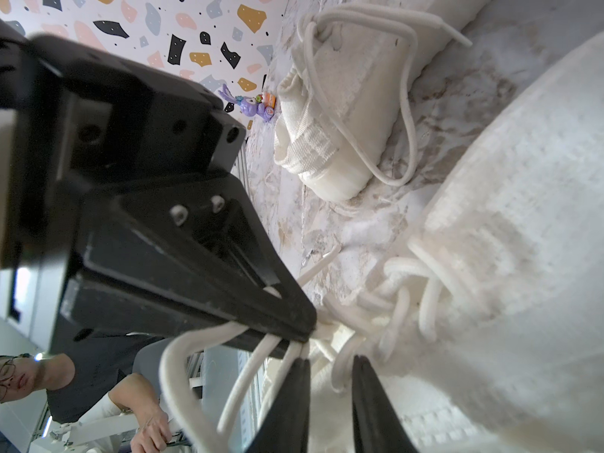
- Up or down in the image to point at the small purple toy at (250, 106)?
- up
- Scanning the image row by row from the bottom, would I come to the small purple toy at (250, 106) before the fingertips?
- no
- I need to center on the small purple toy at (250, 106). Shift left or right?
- left
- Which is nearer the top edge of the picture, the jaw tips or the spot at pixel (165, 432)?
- the jaw tips
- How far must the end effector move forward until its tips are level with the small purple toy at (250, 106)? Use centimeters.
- 41.0 centimetres
